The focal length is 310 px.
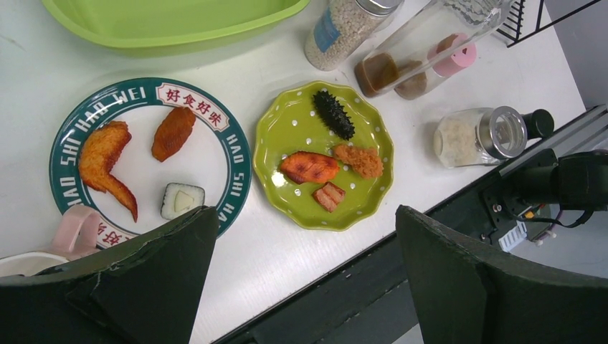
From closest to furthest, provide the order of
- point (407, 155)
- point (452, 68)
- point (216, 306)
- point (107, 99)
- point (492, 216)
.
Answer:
point (107, 99) < point (216, 306) < point (452, 68) < point (407, 155) < point (492, 216)

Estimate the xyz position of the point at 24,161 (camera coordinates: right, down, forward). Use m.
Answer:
(-0.291, -0.014, 0.315)

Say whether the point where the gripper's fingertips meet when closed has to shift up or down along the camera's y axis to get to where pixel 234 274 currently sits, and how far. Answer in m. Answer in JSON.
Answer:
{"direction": "down", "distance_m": 0.101}

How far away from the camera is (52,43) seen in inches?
13.10

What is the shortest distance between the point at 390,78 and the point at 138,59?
1.004 ft

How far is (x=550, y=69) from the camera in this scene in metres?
0.60

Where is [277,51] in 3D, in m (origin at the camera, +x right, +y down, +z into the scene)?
(-0.041, -0.165, 0.415)

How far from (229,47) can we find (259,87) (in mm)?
61

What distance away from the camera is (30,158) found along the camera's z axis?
31.7cm

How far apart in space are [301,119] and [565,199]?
0.38 metres

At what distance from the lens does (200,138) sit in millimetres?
367

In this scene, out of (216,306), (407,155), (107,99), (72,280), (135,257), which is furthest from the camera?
(407,155)

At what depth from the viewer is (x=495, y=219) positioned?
50.9cm

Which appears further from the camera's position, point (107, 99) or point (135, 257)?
point (107, 99)

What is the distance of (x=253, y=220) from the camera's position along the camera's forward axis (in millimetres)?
386

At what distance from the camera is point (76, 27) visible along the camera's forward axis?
271mm

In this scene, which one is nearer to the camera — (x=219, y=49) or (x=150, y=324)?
(x=150, y=324)

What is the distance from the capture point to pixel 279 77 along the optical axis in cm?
41.3

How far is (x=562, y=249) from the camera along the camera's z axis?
0.57 m

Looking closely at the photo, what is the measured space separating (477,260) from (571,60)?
80.3 centimetres

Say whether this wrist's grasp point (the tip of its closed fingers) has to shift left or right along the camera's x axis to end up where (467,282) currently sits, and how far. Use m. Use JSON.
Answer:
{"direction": "right", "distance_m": 0.044}

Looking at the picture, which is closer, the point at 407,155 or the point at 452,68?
the point at 452,68

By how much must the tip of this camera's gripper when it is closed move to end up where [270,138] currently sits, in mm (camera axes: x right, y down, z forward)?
(-45, -64, 242)

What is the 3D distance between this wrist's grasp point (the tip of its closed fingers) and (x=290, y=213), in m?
0.24

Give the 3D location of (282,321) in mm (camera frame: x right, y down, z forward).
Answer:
(-33, 183, 389)

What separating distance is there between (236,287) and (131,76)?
0.28 meters

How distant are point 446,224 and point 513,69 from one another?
0.33m
